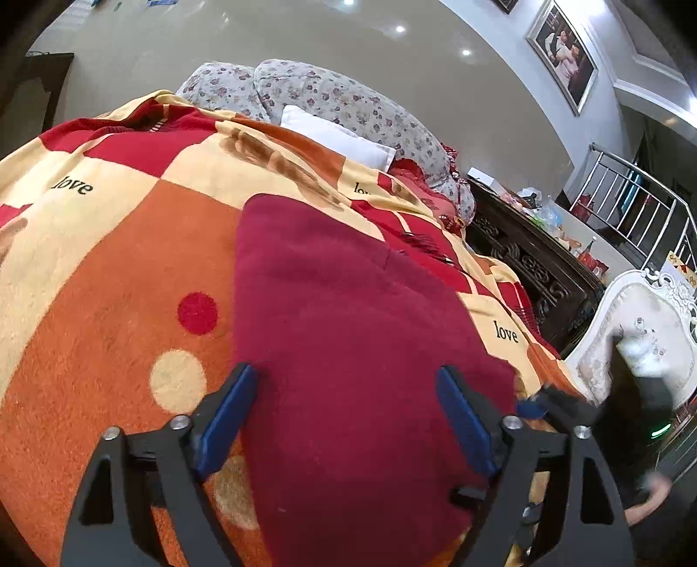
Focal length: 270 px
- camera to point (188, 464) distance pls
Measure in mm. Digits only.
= 53
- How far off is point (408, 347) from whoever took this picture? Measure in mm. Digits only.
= 165
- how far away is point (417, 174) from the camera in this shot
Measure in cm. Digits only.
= 96.7
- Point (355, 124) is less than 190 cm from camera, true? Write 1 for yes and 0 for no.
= 1
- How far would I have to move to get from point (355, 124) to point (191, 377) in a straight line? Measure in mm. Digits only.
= 955
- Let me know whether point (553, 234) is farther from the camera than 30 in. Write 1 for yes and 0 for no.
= 1
